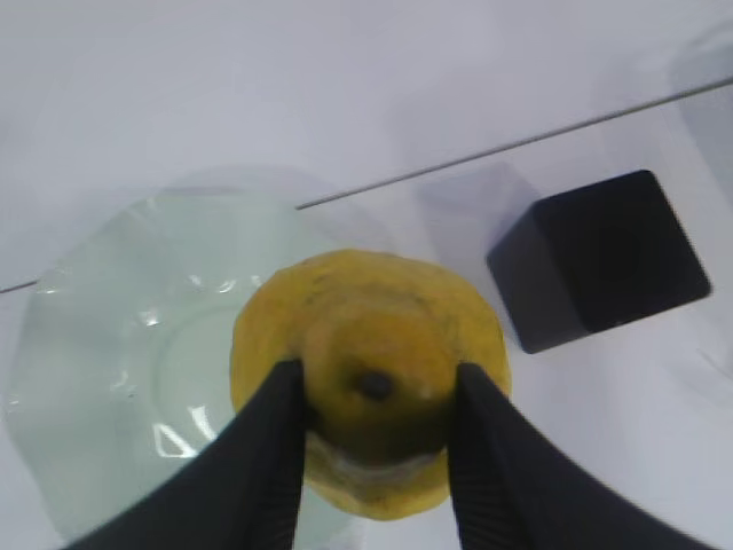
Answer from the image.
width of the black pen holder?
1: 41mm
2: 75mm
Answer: 2
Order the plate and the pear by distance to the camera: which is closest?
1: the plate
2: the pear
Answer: 2
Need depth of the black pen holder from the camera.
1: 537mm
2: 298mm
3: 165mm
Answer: 2
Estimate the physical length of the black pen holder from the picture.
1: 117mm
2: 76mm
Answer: 1
